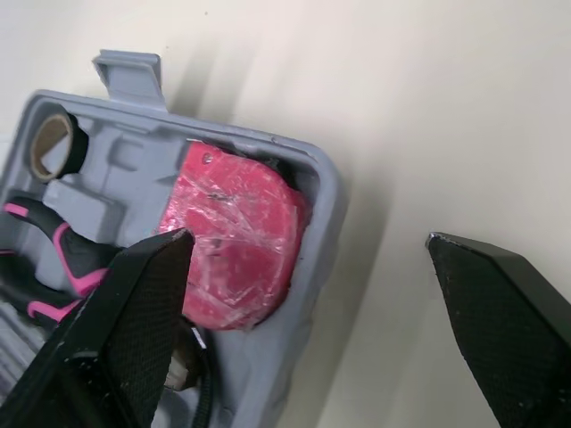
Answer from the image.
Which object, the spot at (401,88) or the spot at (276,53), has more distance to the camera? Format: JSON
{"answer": "spot at (276,53)"}

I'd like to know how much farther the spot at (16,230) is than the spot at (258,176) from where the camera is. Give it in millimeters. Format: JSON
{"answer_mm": 83}

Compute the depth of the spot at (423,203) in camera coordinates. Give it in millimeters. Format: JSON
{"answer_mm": 107}

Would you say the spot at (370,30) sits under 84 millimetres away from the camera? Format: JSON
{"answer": false}

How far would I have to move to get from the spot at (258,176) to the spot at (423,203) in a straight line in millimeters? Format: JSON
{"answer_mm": 52}

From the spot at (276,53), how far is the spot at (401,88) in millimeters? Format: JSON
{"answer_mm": 57}

